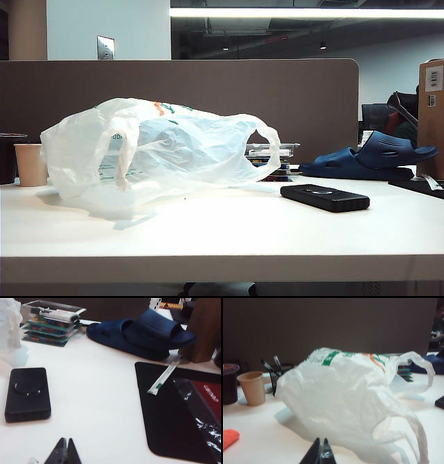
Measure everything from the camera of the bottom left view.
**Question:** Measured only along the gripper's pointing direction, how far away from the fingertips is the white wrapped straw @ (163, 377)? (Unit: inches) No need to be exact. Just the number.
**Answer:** 12

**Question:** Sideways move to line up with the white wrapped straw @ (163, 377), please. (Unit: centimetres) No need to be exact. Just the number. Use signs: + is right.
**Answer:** 18

